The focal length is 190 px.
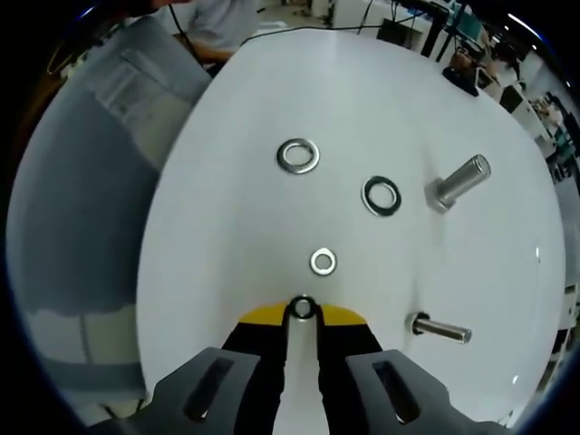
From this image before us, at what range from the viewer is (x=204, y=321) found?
118mm

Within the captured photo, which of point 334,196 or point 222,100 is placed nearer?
point 334,196

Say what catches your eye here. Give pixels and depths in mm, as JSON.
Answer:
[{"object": "loose small washer", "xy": [322, 263], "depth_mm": 129}, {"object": "small bolt", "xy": [438, 329], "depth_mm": 80}]

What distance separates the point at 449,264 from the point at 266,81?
0.904 feet

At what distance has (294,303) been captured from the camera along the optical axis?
4.77 inches

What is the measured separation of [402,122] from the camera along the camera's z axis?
6.56 inches

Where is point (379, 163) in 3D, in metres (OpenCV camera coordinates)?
(0.072, -0.050, 0.151)

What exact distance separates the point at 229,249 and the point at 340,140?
0.424 feet

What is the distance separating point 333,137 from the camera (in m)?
0.16

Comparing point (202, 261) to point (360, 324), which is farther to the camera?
point (202, 261)

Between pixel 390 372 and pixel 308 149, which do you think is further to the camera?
pixel 308 149

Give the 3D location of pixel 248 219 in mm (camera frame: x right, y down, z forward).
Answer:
(-35, -2, 139)

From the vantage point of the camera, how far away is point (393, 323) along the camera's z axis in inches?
4.53

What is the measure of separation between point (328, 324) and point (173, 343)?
0.13 m

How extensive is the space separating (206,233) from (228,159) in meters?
0.07

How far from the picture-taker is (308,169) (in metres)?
0.15

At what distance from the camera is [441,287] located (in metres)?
0.12

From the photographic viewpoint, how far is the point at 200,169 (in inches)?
6.03
